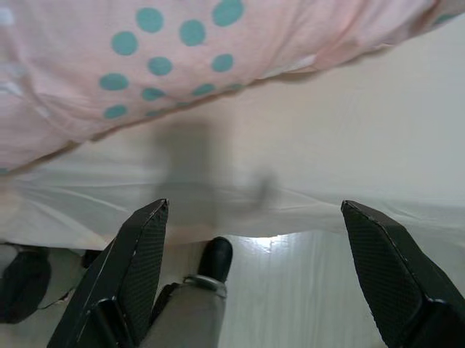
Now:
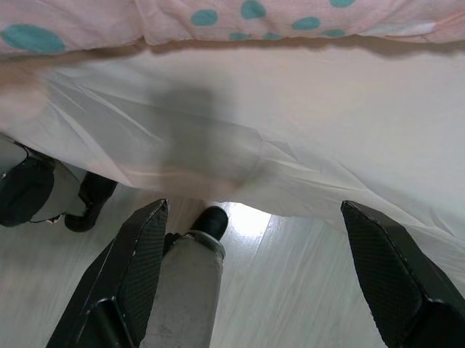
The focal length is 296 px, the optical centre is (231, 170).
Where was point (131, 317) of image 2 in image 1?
on the gripper
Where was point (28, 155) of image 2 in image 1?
[19, 251]
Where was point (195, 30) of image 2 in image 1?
[113, 121]
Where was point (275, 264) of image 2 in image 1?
[289, 276]
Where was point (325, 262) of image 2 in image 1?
[337, 261]
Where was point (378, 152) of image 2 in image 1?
[318, 167]
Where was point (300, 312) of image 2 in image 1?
[328, 317]
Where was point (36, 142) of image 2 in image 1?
[23, 237]
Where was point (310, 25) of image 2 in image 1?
[207, 89]
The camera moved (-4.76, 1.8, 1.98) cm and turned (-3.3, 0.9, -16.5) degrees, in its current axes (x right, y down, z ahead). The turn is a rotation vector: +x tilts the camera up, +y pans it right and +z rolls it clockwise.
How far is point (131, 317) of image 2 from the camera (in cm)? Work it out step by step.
In image 1: it moves with the camera, so can't triangulate
Estimated depth ≈ 7.1 cm
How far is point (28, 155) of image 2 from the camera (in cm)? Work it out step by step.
In image 1: (19, 251)
Lens distortion: small
With the camera's turn undone = (19, 251) rotated by (3.3, -0.9, 16.5) degrees = (2, 170)
Parallax in x = 2 - 28 = -26 px
Pixels from centre = 2 - 231 = -229 px
Depth = (focal length × move right - pixels from centre × move ahead) / parallax = (296 × (-4.76) - (-229) × 1.98) / (-26) = (-1408.96 - (-453.42)) / (-26) = -955.54 / (-26) = 36.8 cm
